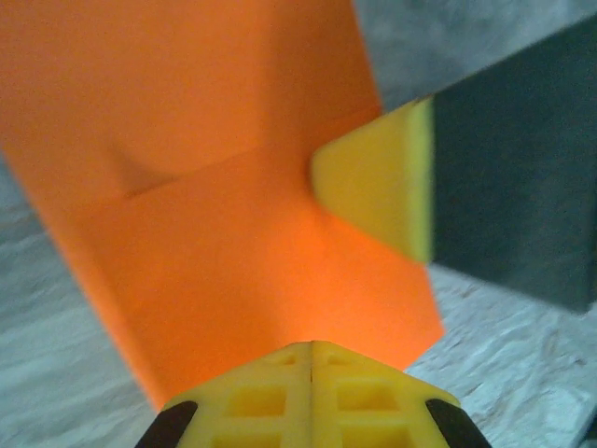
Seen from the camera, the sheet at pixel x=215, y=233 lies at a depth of 9.4 cm.
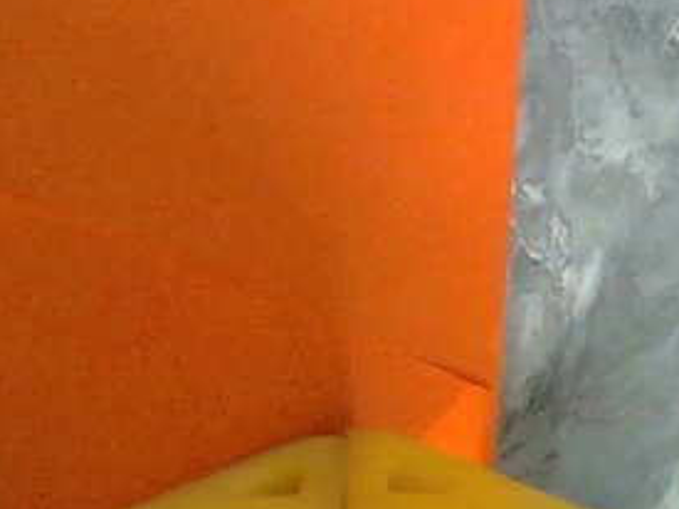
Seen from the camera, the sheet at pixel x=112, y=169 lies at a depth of 6.3 cm.
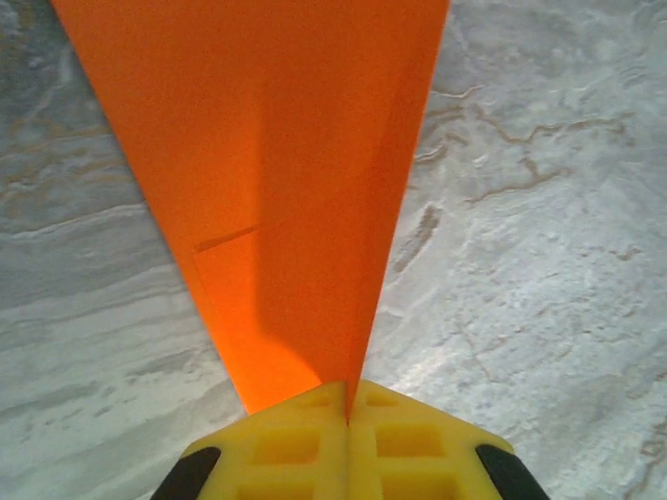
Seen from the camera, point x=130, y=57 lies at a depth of 9.5 cm.
